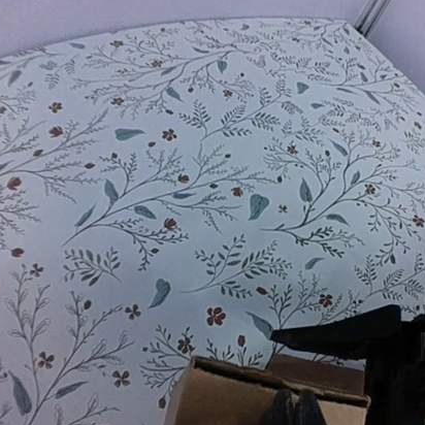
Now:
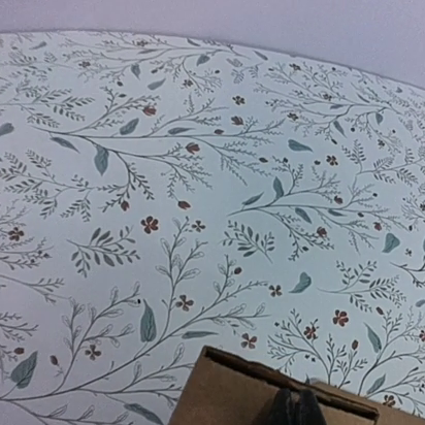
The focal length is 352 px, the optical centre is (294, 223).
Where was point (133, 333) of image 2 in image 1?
[12, 410]
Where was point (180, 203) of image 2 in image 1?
[13, 252]
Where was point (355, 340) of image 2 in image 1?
[240, 336]
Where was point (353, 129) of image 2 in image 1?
[191, 89]
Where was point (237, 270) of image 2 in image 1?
[87, 304]
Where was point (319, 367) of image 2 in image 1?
hidden
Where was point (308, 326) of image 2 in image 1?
[181, 339]
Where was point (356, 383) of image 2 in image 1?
hidden
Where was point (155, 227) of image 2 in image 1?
out of view
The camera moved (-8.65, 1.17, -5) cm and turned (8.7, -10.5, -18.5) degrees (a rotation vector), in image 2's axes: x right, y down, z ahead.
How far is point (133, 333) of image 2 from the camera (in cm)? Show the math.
In image 1: (12, 410)
Lens distortion: too large to triangulate
Depth by eye ~ 24.9 cm
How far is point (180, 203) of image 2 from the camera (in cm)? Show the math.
In image 1: (13, 252)
Lens distortion: too large to triangulate
Depth by eye ~ 32.5 cm
